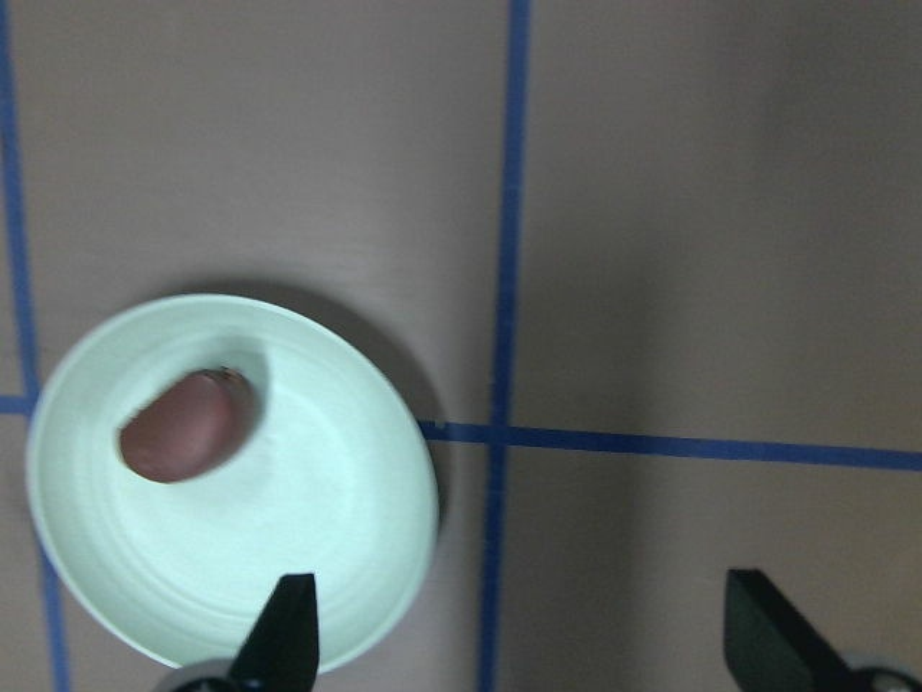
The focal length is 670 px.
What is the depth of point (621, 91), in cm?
30.8
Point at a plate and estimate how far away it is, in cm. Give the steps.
Position in the image: (327, 493)
Edges: (28, 475), (436, 488)
Span in pixels = sqrt((436 - 28)^2 + (488 - 475)^2) = 408 px
Real span ≈ 20.2 cm
Depth = focal length * real span / span in pixels = 670 * 20.2 / 408 = 33.2 cm
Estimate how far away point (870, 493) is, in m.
0.342
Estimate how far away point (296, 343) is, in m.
0.327
